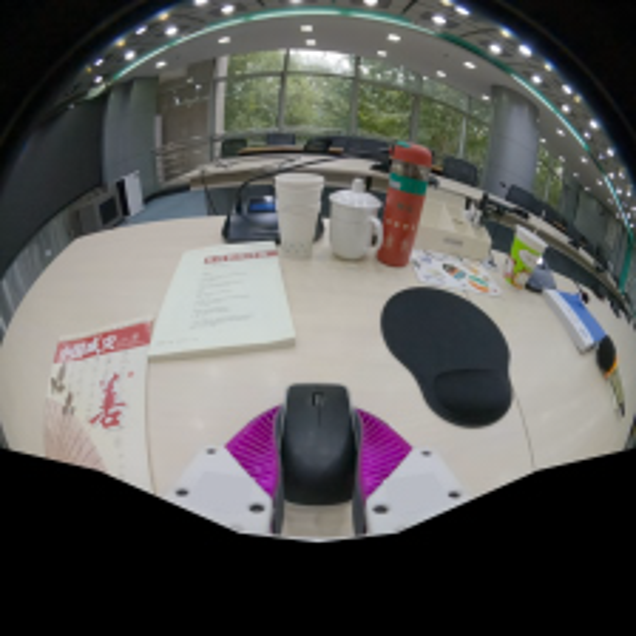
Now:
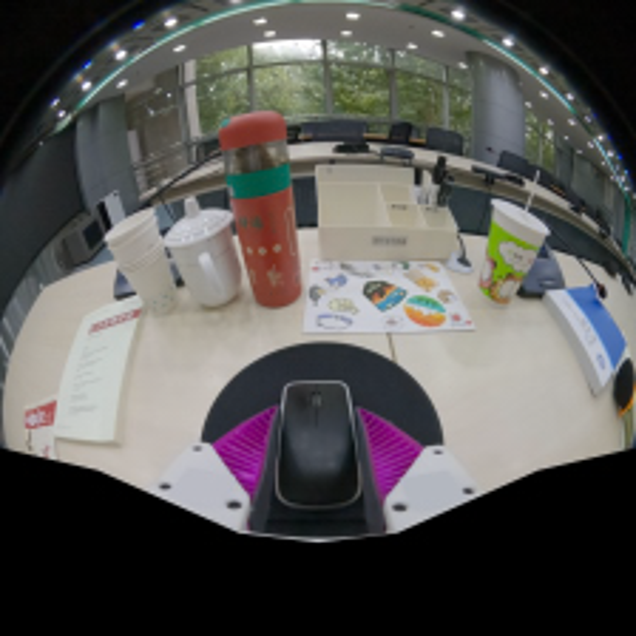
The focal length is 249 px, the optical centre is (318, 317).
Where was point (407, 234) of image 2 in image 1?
[463, 239]
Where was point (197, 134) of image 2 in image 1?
[220, 131]
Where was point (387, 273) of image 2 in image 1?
[452, 261]
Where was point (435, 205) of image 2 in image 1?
[478, 224]
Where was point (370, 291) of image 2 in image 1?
[447, 268]
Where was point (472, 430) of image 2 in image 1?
[517, 341]
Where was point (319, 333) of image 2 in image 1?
[428, 284]
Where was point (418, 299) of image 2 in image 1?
[473, 277]
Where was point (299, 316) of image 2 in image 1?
[412, 274]
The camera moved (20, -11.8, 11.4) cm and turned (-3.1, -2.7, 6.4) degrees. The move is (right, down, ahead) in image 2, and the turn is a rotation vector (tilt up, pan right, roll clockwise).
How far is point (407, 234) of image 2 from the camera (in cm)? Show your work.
Match in image 1: (463, 239)
Lens distortion: too large to triangulate
Depth by eye ≈ 33.7 cm
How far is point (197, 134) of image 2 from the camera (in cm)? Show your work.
Match in image 1: (220, 131)
Lens distortion: too large to triangulate
Depth by eye ≈ 339.3 cm
